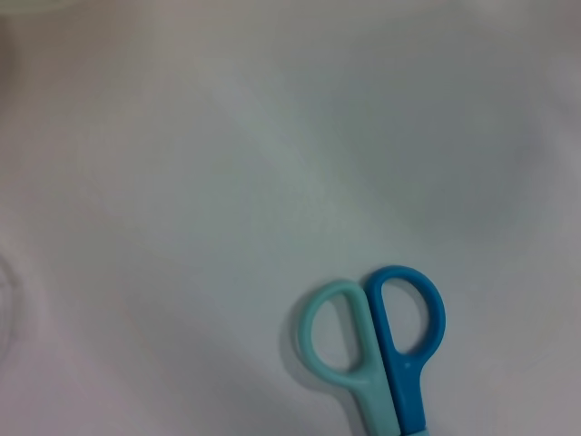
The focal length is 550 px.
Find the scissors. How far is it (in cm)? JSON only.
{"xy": [384, 383], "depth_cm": 18.4}
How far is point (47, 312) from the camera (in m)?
0.172
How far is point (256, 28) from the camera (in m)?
0.194
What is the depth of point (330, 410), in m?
0.186
